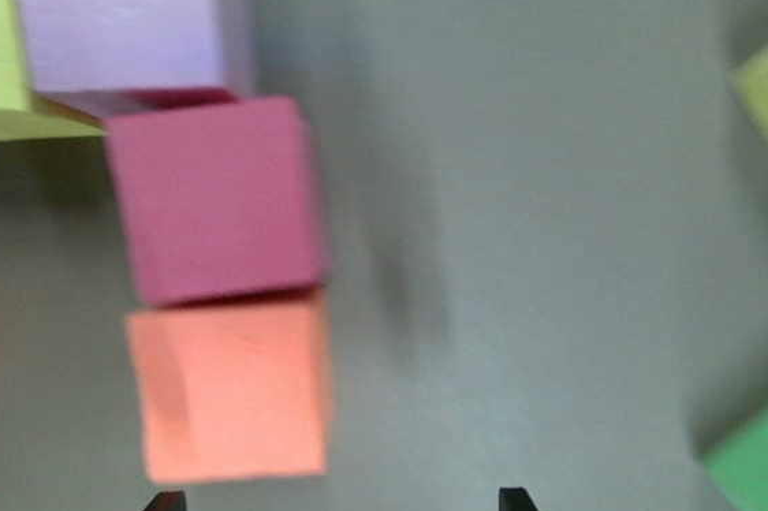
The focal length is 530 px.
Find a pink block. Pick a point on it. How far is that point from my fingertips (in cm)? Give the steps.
Where the fingertips would meet: at (344, 495), depth ≈ 16.4 cm
Pink block: at (213, 181), depth ≈ 16.7 cm
Forward = object depth − fingertip depth = 16.7 − 16.4 = 0.3 cm
Right of the fingertips ≈ -4.1 cm
Down from the fingertips ≈ -9.8 cm
Distance = √(forward² + right² + down²) = √(0.3² + (-4.1)² + (-9.8)²) = 10.6 cm
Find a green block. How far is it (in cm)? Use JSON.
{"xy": [763, 465], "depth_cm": 22.9}
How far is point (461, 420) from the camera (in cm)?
24.5
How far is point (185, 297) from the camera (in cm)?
17.3
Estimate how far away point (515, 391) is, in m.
0.244
